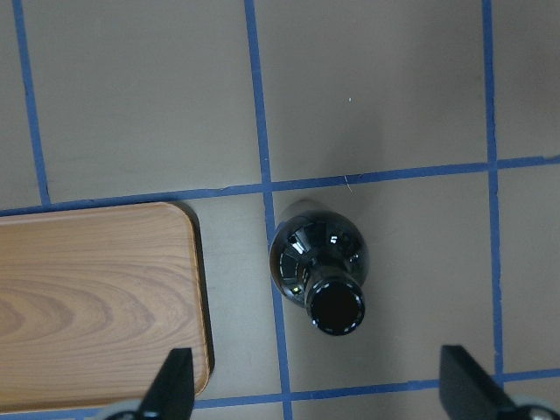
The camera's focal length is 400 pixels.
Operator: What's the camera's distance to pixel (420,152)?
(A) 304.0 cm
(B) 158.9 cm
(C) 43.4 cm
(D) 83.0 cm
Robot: C
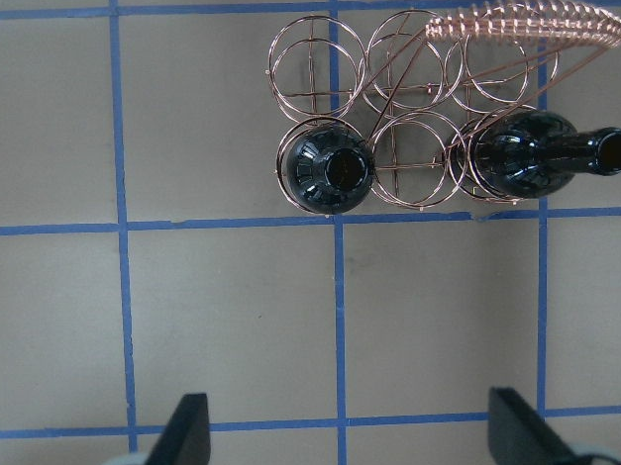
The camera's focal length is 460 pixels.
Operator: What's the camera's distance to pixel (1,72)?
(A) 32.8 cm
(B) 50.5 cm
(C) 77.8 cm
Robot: B
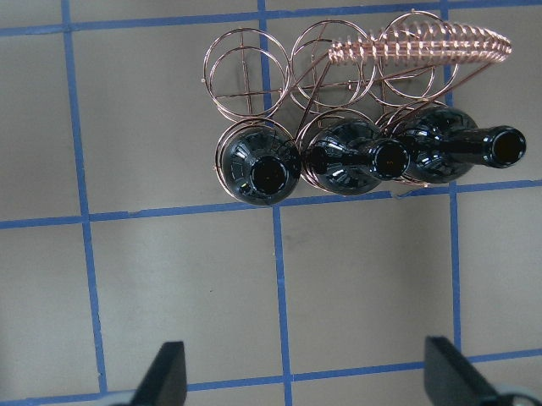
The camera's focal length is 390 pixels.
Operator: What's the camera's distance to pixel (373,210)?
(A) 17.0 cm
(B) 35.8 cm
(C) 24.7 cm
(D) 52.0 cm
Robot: D
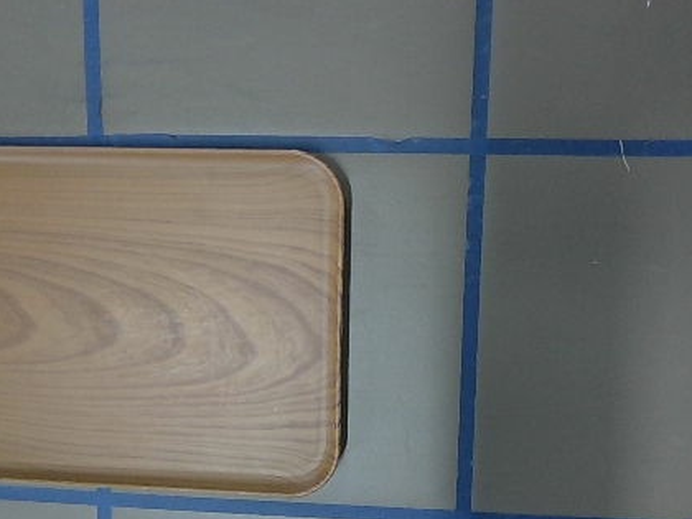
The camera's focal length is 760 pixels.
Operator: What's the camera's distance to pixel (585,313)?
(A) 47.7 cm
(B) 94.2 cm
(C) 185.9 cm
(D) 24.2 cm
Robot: A
